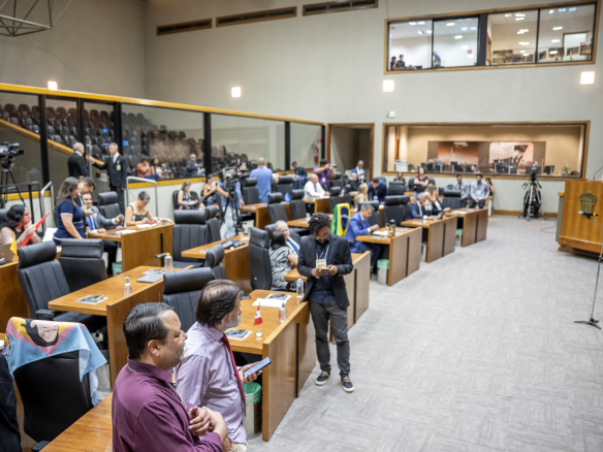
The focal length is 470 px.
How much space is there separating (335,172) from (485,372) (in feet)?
39.6

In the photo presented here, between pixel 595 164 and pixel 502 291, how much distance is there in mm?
9171

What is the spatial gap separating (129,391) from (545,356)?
455 cm

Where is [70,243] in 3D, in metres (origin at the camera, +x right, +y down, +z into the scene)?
(-2.44, 0.18, 4.86)

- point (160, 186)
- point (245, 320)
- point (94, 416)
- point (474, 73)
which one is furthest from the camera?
point (474, 73)

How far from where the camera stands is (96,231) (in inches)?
263

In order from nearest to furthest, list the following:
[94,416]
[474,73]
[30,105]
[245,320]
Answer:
[94,416], [245,320], [30,105], [474,73]

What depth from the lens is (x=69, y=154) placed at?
822 centimetres

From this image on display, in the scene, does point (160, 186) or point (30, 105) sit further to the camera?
point (160, 186)

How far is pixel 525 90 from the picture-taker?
1415 centimetres

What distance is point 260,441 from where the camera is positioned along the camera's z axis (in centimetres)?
336

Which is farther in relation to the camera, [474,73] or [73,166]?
[474,73]

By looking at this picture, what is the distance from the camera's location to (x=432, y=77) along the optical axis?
15.1m

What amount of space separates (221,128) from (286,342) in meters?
8.30

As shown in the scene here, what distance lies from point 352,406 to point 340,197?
7639 mm

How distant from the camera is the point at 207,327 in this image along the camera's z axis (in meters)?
2.25

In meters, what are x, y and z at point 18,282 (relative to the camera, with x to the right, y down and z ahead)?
(-2.92, 0.58, 4.72)

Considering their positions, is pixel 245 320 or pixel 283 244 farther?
pixel 283 244

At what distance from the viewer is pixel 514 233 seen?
11790mm

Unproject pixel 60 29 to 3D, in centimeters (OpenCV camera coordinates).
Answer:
(-774, -631, 1474)

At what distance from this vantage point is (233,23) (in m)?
17.3

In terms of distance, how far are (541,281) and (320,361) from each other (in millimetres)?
4905

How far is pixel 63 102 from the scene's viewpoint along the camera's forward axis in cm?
795
